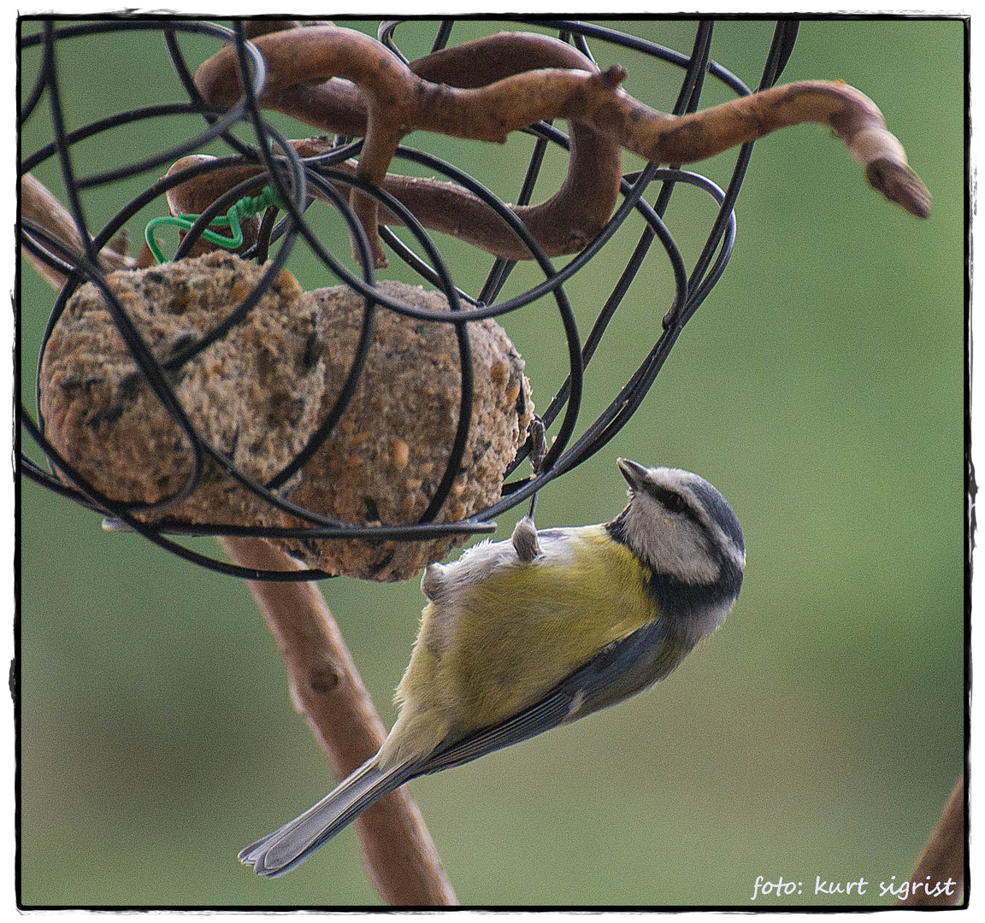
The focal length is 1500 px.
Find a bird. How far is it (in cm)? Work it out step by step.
Pixel: (543, 639)
Edge pixels: (239, 856), (728, 506)
Size in the image = √((728 - 239)² + (856 - 506)²) = 601 px
Actual size ≈ 12.2 cm
Distance from the camera = focal length · actual size / size in the image = 1500 · 12.2 / 601 = 30.4 cm
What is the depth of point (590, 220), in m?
0.25
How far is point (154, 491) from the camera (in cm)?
22.1
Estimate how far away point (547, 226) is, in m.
0.26
